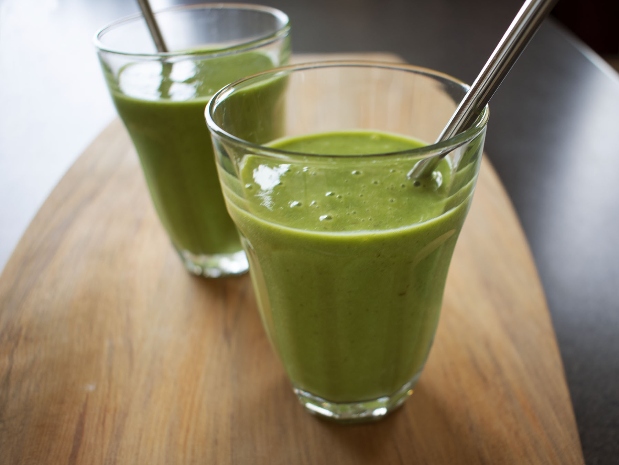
Measured in 3D, the distance from the glass base seen at 356,407 to the clear glass tumbler seen at 347,220 is 83 mm.
The glass base seen at 356,407 is at a depth of 318 mm.
The estimated depth of the clear glass tumbler seen at 347,220 from the camera is 273 mm.
The distance from the camera to the spot at pixel 202,90 comes out to 345 mm.
As the crow flies, the spot at pixel 141,72 to the spot at pixel 202,90 is 26 mm.
